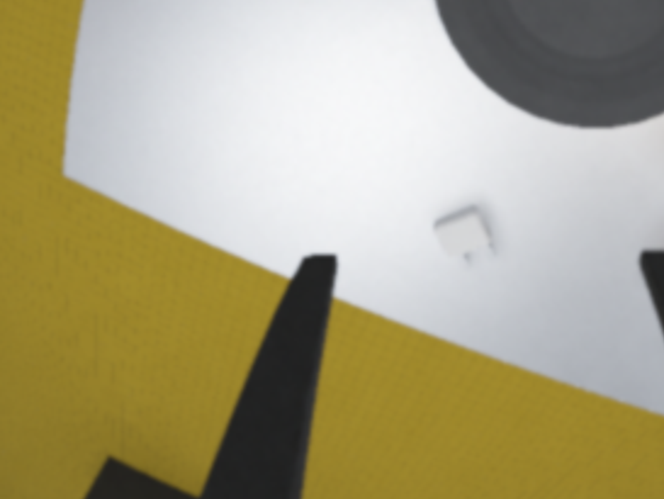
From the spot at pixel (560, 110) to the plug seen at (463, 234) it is 0.12 m.
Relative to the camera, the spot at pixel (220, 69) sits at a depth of 0.42 m.
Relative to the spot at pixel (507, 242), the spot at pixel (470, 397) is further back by 1.08 m.
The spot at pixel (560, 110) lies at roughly 0.35 m from the camera.
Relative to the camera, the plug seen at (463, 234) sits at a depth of 0.42 m.
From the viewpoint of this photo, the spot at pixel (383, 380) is 1.55 m away.
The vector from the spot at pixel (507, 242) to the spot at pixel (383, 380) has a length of 1.18 m.
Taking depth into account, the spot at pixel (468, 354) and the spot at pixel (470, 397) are 0.16 m apart.
